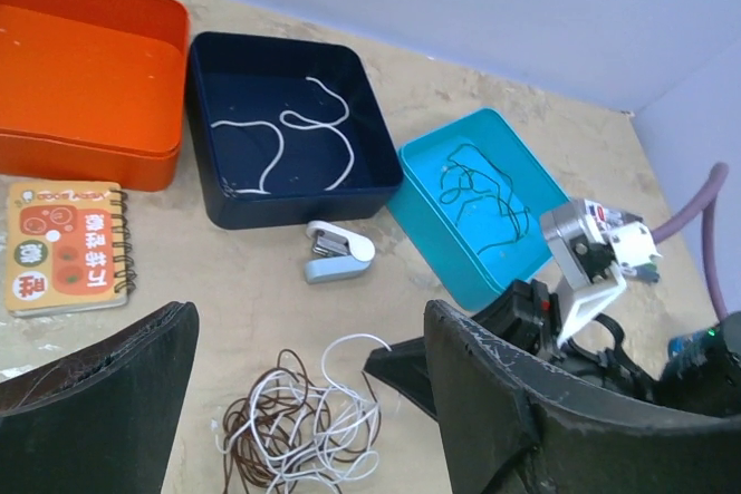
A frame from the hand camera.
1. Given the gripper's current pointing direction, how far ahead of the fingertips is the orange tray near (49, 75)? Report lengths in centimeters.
31.5
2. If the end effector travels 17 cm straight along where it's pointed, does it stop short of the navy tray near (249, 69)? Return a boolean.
True
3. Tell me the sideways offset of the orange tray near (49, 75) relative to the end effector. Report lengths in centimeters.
left: 25.1
